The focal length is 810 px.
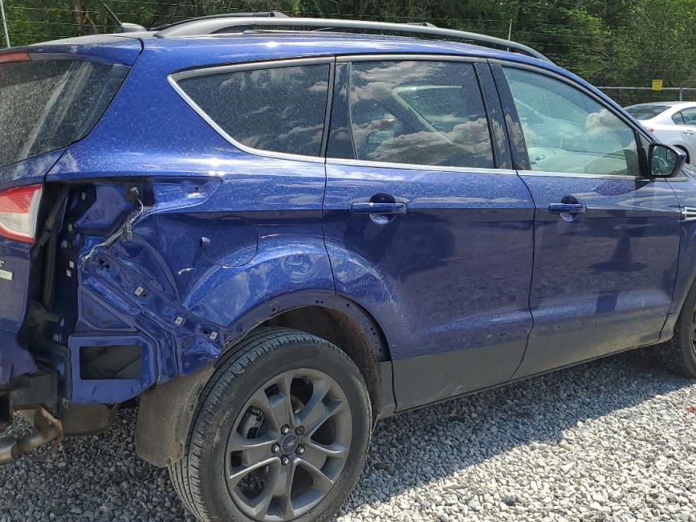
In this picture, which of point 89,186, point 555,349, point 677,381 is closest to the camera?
point 89,186

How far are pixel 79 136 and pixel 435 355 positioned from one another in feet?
5.67

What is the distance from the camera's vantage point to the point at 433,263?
3.40 m

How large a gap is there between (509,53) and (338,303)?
1759mm

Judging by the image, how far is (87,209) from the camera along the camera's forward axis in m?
2.60

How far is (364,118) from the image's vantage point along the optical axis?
3318mm

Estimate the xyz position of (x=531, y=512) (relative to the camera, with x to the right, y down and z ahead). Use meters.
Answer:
(0.77, 1.06, 3.42)

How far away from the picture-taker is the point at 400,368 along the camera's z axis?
3.39 meters

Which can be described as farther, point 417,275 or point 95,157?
point 417,275

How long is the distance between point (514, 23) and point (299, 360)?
23.1 m

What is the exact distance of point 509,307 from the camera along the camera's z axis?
375 centimetres

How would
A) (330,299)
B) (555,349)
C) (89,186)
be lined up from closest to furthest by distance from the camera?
(89,186) → (330,299) → (555,349)

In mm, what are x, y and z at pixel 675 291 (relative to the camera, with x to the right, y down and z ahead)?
(1855, 177, 4680)

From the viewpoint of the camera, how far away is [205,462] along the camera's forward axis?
2.80 meters

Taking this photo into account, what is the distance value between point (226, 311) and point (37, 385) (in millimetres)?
671

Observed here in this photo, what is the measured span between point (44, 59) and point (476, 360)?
2200mm

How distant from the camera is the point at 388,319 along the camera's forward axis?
10.8 feet

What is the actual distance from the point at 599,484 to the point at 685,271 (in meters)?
1.60

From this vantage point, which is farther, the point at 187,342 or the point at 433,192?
the point at 433,192

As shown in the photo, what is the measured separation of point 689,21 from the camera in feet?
94.8

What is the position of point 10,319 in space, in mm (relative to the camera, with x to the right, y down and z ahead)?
(-1144, 198, 2710)

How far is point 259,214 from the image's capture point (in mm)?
2868

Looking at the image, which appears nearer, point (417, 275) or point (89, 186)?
point (89, 186)
